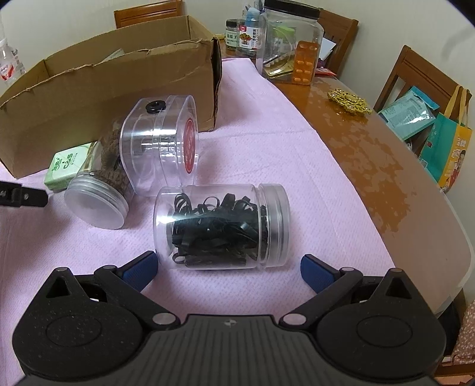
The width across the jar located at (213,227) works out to 1.9 inches.
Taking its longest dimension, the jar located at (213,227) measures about 2.9 inches.
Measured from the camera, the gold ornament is 11.0 inches away.
